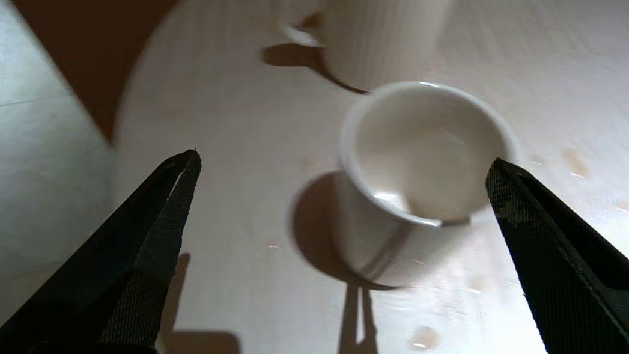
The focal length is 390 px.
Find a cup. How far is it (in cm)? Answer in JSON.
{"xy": [423, 167], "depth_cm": 25.9}
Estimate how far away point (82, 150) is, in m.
1.20
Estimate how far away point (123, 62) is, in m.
0.59
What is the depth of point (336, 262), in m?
0.27
